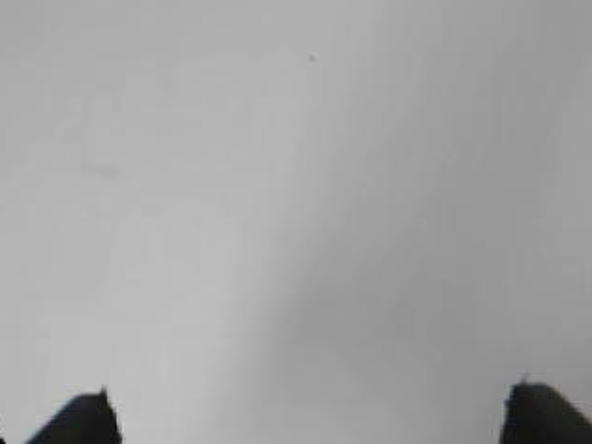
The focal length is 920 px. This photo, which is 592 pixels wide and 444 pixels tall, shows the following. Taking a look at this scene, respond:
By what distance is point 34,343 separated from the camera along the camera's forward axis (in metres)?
0.319

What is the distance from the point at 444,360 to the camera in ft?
1.021

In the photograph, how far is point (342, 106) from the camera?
0.323 metres

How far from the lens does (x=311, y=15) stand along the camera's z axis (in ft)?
1.073

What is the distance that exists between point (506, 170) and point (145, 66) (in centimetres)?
13.1

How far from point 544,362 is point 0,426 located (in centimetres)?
18.7

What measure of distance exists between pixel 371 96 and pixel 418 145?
0.024 m

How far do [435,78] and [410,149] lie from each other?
0.026 meters

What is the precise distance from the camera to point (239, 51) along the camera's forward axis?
0.327 metres

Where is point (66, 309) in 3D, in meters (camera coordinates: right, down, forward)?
(-0.079, 0.030, 0.320)

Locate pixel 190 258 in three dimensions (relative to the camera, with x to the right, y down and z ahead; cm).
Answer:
(-3.6, 1.3, 32.0)

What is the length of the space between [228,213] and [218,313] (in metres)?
0.035

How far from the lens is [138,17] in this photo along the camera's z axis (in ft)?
1.083

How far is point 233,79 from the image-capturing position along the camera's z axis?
326mm

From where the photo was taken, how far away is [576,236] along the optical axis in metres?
0.314

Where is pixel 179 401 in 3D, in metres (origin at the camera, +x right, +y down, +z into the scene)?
(-0.040, 0.062, 0.314)

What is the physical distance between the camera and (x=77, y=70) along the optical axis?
329 millimetres

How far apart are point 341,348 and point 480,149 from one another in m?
0.084
